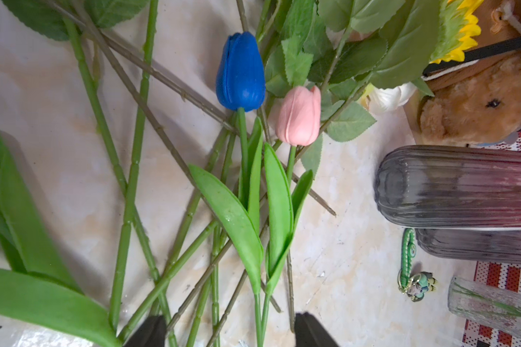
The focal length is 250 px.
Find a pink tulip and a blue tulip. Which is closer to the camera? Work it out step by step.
Pink tulip: pixel (299, 115), depth ≈ 18.2 cm
Blue tulip: pixel (241, 85), depth ≈ 15.2 cm
Compare the depths: 15.2 < 18.2
Closer: blue tulip
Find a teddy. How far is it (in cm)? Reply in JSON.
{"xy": [478, 106], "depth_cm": 32.6}
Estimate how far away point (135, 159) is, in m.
0.151
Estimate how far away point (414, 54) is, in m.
0.204
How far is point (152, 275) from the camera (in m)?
0.165
